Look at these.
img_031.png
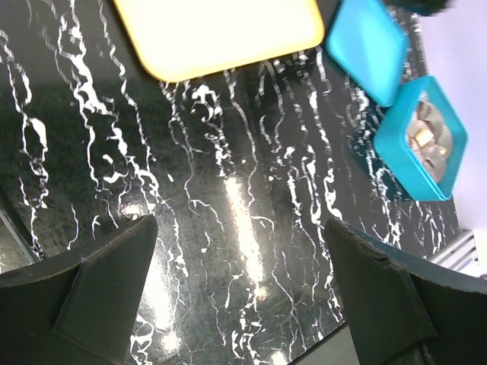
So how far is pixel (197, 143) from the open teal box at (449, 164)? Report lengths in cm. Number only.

55.1

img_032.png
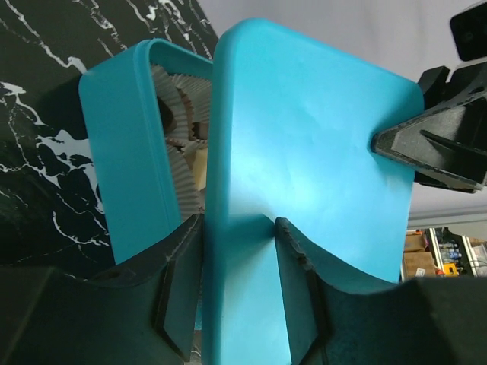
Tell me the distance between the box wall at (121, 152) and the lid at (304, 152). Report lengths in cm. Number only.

10.7

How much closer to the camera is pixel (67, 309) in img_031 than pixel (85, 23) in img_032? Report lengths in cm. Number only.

12.7

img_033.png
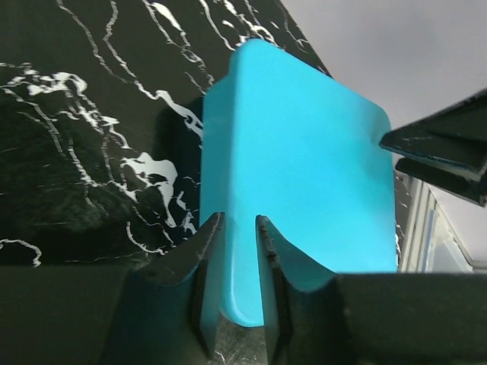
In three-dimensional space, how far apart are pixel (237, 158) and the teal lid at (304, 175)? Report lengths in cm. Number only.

5.6

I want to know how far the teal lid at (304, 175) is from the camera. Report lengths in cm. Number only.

20.4

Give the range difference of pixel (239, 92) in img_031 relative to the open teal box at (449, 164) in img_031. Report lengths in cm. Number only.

-21.6

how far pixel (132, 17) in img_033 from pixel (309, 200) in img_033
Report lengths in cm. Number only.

18.6

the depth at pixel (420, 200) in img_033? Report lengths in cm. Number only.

50.4

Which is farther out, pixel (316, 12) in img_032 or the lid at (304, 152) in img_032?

pixel (316, 12) in img_032

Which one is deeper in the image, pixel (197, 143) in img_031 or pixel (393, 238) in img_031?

pixel (393, 238) in img_031

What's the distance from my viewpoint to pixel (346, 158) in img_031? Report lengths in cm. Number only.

50.3

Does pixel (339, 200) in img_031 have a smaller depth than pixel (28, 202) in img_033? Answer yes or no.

No.

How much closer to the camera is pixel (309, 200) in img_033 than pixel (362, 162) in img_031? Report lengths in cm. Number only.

32.0

